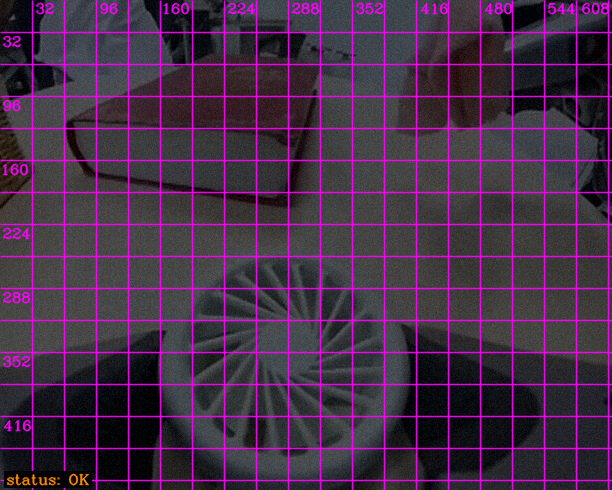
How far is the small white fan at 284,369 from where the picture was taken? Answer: 87 millimetres
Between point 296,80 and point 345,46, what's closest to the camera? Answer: Point 296,80
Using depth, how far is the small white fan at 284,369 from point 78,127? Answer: 207 millimetres
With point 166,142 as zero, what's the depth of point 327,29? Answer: 2228 millimetres
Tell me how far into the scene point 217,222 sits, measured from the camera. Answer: 161 millimetres
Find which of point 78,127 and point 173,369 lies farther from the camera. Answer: Point 78,127
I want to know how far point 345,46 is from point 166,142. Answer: 3003 millimetres
